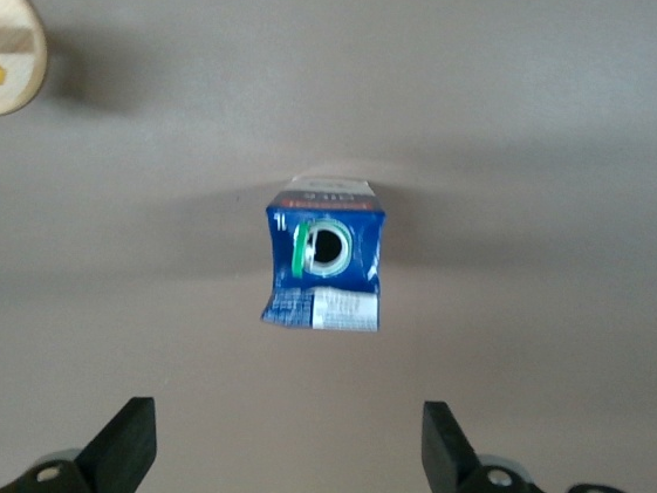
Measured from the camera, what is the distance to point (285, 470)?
0.540 m

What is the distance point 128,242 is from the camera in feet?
1.545

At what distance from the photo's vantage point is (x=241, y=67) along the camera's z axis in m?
0.426

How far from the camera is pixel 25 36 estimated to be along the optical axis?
1.346ft

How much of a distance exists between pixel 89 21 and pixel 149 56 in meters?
0.062

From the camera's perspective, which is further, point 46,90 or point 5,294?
point 5,294

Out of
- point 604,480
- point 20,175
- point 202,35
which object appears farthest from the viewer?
point 604,480

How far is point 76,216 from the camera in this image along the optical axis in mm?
464

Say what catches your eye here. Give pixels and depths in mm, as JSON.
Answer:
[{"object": "milk", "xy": [323, 268], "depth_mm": 272}]

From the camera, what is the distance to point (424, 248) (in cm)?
46.8

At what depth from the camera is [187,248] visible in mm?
472

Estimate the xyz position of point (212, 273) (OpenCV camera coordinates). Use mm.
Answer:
(-123, 29, 478)

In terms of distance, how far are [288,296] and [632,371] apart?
43.8 cm

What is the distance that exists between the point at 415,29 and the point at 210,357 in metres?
0.395

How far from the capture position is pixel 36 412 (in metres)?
0.525

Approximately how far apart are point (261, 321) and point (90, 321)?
19.1 centimetres

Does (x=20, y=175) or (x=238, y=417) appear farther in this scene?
(x=238, y=417)

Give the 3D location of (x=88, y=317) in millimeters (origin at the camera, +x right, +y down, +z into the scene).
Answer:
(-266, 79, 493)
